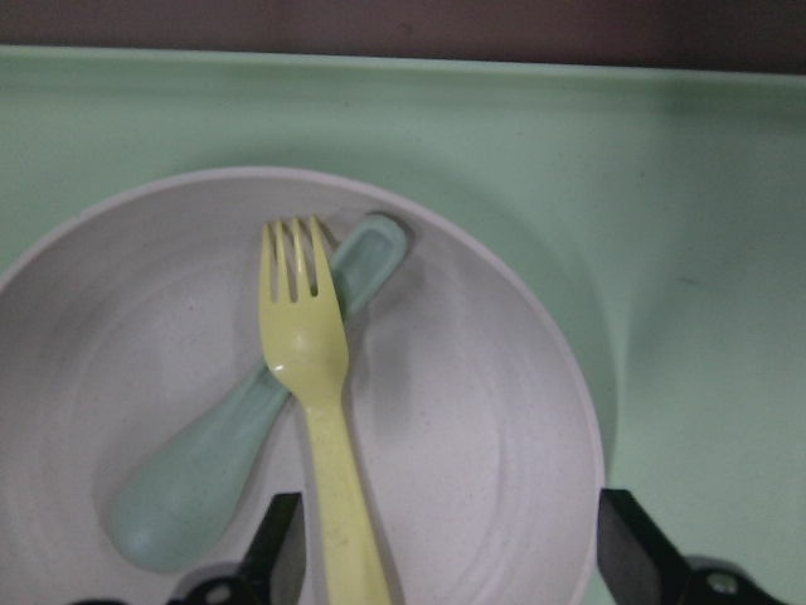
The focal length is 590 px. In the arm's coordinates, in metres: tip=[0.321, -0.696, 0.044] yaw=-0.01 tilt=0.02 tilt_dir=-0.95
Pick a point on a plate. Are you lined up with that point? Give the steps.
Plate: at (479, 429)
Spot straight below the gripper: (440, 463)
Offset right in the image ≈ 0.013 m
Offset up in the image ≈ 0.012 m
Image right, in the arm's axes = (cos(yaw), sin(yaw)) = (cos(-0.01), sin(-0.01)) = (1.000, -0.010)
Image up, in the arm's axes = (-sin(yaw), cos(yaw)) = (0.010, 1.000)
Move = offset right × image right + offset up × image up = 0.013 × (1.000, -0.010) + 0.012 × (0.010, 1.000) = (0.013, 0.012) m
Target = tip + move = (0.321, -0.696) + (0.013, 0.012) = (0.334, -0.684) m
Distance to move = √(0.013² + 0.012²) = 0.018 m
Lined up (within 0.02 m)? 0.018 < 0.02, so yes
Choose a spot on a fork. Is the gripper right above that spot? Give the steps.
Fork: at (306, 361)
Spot straight below the gripper: (440, 463)
Offset right in the image ≈ -0.040 m
Offset up in the image ≈ 0.040 m
Image right, in the arm's axes = (cos(yaw), sin(yaw)) = (cos(-0.01), sin(-0.01)) = (1.000, -0.010)
Image up, in the arm's axes = (-sin(yaw), cos(yaw)) = (0.010, 1.000)
Move = offset right × image right + offset up × image up = -0.040 × (1.000, -0.010) + 0.040 × (0.010, 1.000) = (-0.040, 0.040) m
Target = tip + move = (0.321, -0.696) + (-0.040, 0.040) = (0.281, -0.656) m
Distance to move = √((-0.040)² + 0.040²) = 0.057 m
Lined up (within 0.02 m)? 0.057 ≥ 0.02, so no
